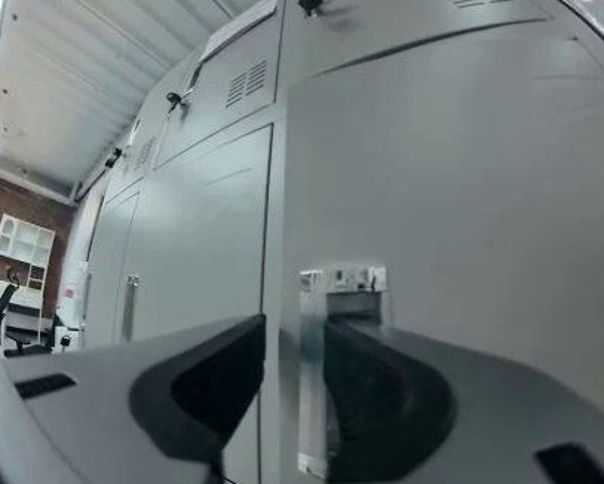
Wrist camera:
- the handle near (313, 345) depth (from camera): 12.0 cm.
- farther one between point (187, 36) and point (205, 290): Point (187, 36).
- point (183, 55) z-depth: 126.5 cm.
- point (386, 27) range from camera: 15.3 cm.
